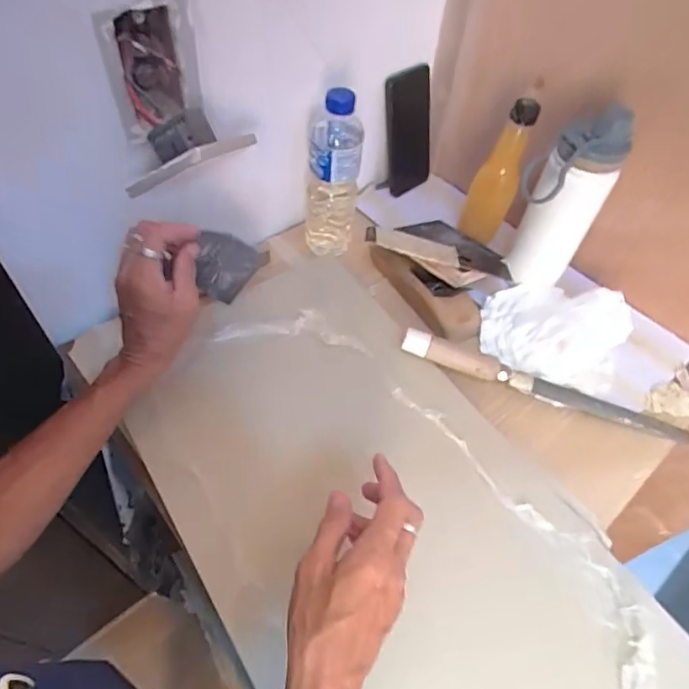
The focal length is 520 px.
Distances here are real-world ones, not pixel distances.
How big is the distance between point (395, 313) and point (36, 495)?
0.426 m

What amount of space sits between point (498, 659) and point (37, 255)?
62.6cm

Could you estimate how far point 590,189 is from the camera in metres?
0.573

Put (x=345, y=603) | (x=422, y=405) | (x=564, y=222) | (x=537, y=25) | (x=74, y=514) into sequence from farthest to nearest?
(x=74, y=514)
(x=537, y=25)
(x=564, y=222)
(x=422, y=405)
(x=345, y=603)

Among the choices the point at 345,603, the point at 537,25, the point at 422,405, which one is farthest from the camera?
the point at 537,25

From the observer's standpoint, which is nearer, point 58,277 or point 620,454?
point 620,454

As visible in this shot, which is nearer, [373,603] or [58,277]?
[373,603]

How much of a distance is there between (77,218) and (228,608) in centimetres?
42.9

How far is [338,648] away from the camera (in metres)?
0.317

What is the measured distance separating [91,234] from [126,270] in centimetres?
16.0

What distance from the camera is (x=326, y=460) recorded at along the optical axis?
54.7 centimetres

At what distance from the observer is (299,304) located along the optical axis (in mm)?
618

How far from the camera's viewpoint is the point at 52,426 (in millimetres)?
445

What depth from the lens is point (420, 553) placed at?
511 mm

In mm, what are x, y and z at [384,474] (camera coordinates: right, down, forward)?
(29, 96, 387)

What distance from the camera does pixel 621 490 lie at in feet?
1.749

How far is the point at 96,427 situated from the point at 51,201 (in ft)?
0.859

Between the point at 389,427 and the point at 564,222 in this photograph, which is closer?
the point at 389,427

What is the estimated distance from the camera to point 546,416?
58.4 centimetres

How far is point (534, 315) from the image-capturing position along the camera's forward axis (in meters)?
0.660

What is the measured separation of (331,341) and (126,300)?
0.222 metres

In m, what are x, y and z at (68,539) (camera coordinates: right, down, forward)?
(-0.457, 0.323, 0.856)

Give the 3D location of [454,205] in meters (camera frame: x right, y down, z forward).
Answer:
(0.182, -0.230, 0.862)
